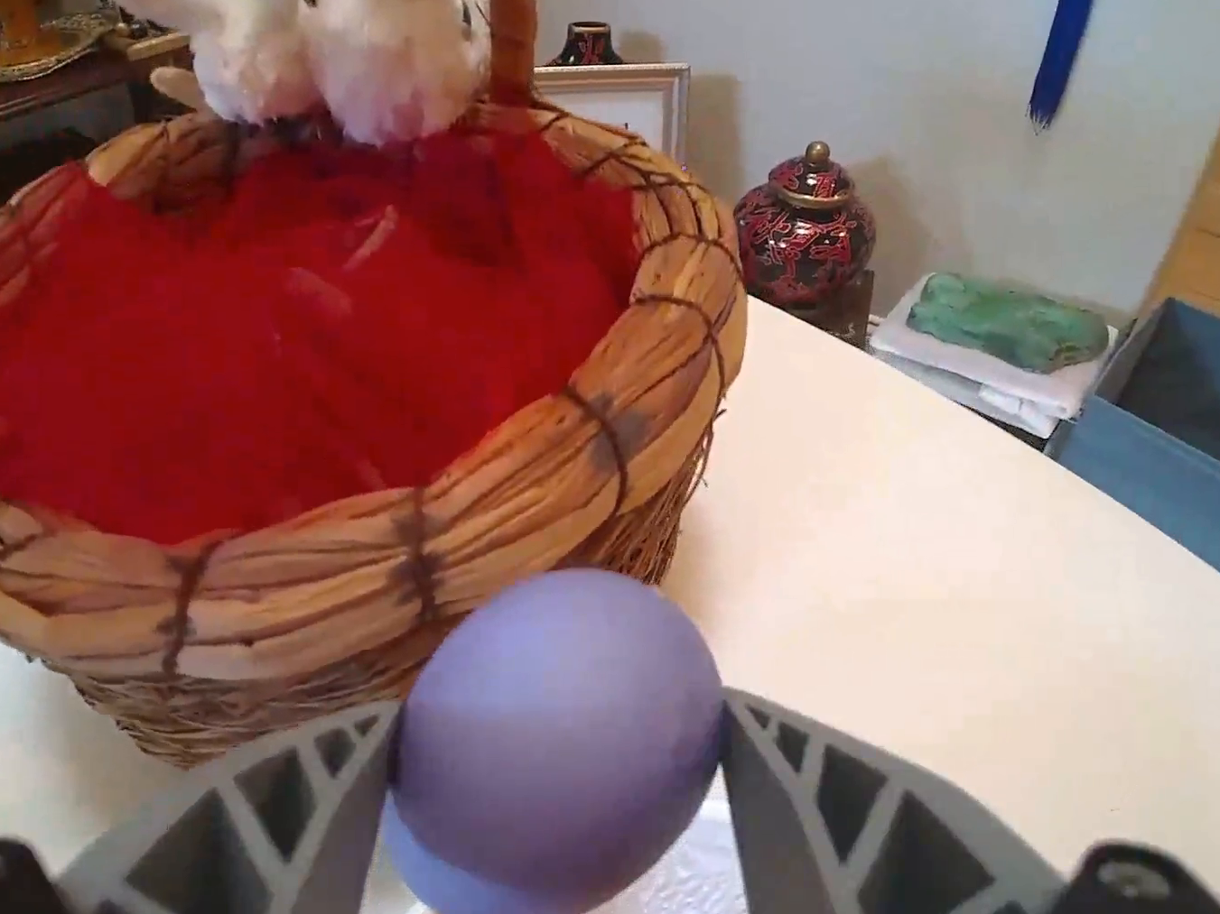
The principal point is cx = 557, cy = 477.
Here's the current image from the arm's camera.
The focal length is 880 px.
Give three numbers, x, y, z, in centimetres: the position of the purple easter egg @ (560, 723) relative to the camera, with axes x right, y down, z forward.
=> (0.0, 3.0, 10.4)
